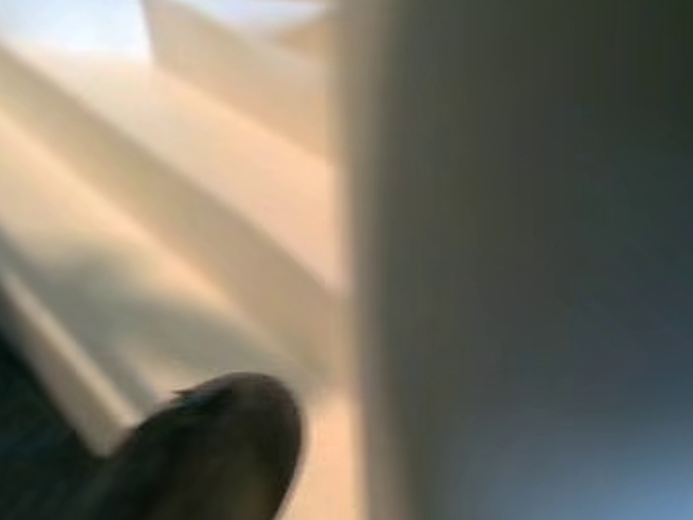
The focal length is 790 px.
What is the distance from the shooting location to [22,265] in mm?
218

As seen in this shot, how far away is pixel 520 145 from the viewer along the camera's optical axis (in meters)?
0.07

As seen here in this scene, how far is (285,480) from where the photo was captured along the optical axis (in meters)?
0.09

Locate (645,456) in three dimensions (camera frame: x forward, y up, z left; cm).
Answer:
(6.2, -1.6, -2.5)

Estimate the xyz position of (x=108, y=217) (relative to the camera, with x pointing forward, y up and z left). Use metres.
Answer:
(0.240, 0.012, 0.068)

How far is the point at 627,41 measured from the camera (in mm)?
44

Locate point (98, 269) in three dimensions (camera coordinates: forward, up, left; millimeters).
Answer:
(216, -3, 64)

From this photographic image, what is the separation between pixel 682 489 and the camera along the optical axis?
0.06 meters

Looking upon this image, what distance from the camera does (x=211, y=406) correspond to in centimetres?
8.3

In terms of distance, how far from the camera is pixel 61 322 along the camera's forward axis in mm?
197

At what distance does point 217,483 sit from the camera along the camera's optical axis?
0.243ft

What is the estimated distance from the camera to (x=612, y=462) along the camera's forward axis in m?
0.06
